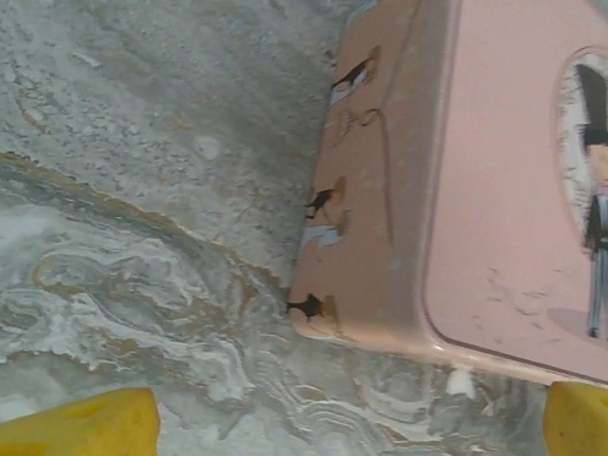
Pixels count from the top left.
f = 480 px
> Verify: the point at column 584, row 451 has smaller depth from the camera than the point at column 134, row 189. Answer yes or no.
Yes.
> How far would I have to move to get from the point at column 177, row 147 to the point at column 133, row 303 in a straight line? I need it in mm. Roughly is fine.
64
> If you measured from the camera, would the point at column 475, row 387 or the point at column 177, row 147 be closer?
point at column 177, row 147
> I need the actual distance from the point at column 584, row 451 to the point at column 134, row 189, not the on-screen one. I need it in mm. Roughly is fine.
166
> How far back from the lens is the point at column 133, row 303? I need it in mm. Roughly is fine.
181
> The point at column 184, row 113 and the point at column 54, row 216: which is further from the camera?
point at column 184, row 113
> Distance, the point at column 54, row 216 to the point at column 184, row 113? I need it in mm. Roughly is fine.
64
